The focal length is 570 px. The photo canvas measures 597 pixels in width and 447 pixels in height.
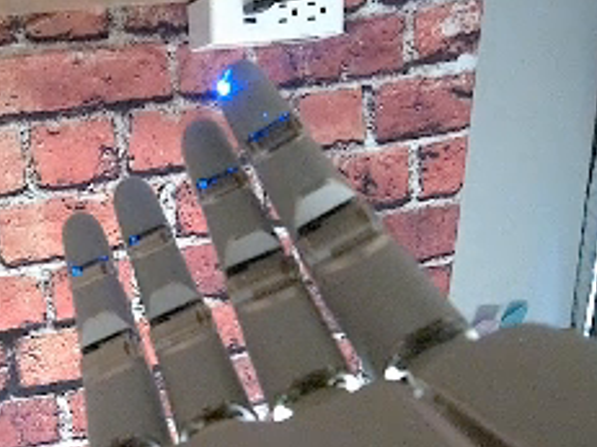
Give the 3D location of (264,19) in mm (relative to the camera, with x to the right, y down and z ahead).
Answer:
(-38, -176, 582)

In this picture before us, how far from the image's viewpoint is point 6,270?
1.761 ft

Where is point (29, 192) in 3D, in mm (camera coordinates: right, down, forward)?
(-266, -33, 536)

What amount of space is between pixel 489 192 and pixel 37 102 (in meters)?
1.473

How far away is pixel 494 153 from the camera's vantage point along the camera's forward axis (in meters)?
1.795

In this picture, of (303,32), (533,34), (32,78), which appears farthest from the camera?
(533,34)

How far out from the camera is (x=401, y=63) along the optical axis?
72.2 centimetres

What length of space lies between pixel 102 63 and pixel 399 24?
0.329 m

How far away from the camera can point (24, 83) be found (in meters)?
0.526

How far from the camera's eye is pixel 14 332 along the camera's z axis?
549mm

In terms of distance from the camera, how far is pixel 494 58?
1.742 metres

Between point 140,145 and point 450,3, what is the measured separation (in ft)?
1.206

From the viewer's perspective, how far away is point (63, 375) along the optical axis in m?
0.582

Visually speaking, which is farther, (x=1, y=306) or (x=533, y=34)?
(x=533, y=34)

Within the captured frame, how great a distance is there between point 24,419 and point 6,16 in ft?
1.284

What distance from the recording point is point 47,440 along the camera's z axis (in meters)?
0.587

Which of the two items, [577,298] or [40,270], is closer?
[40,270]
